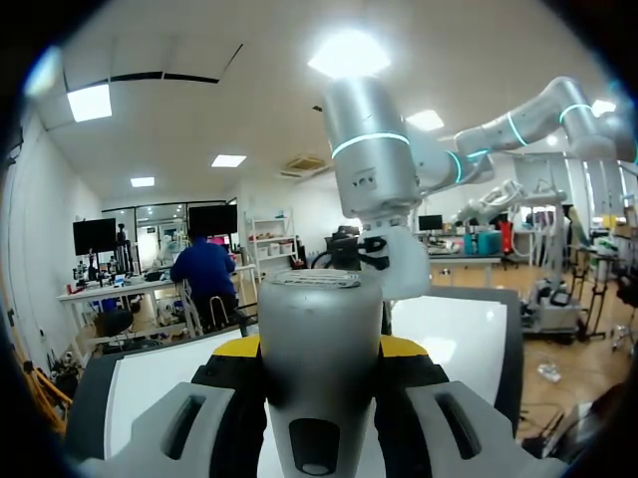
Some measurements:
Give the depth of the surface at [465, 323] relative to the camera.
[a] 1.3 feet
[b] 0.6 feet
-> a
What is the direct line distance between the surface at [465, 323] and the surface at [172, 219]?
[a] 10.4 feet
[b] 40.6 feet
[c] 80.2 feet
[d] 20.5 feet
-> d
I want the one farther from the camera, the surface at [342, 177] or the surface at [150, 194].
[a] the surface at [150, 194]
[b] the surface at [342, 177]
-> a
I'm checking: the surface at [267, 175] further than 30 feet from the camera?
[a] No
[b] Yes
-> a
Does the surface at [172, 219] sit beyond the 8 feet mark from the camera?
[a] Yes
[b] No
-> a
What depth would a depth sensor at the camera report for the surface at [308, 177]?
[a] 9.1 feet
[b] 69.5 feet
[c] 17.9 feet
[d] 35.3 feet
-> c
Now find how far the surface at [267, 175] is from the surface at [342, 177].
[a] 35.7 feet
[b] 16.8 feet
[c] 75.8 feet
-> b
